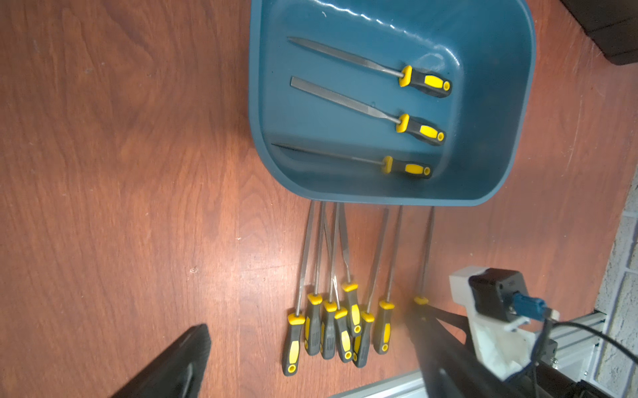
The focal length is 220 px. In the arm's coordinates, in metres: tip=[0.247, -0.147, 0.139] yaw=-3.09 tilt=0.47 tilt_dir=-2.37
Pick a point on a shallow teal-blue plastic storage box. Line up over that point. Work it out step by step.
Shallow teal-blue plastic storage box: at (470, 40)
Where the gripper would land: (267, 236)
Offset right in the picture ~ 0.201 m
Offset up in the picture ~ 0.177 m
Picture right, in the arm's axes = (cos(yaw), sin(yaw)) = (cos(-3.09), sin(-3.09)) = (-0.999, -0.052)
Picture up, in the arm's axes = (-sin(yaw), cos(yaw)) = (0.052, -0.999)
Move = offset right * picture right + offset up * picture up = 0.201 * (-0.999, -0.052) + 0.177 * (0.052, -0.999) = (-0.192, -0.187) m
Target = tip + move = (0.247, -0.147) + (-0.192, -0.187) = (0.055, -0.334) m
Distance to move = sqrt((-0.192)**2 + (-0.187)**2) = 0.268 m
Lined up before moving (within 0.02 m)? 0.268 >= 0.02, so no
